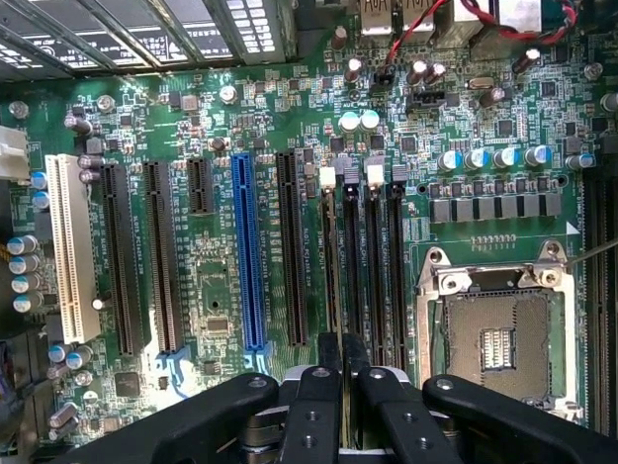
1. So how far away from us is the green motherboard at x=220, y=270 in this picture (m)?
about 0.190 m
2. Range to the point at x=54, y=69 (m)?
about 0.176 m
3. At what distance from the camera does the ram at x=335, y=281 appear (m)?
about 0.184 m
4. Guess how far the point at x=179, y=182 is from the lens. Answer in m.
about 0.188 m
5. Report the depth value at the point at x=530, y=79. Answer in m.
about 0.182 m
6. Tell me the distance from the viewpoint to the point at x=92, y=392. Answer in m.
about 0.193 m
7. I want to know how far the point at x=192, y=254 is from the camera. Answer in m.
about 0.190 m
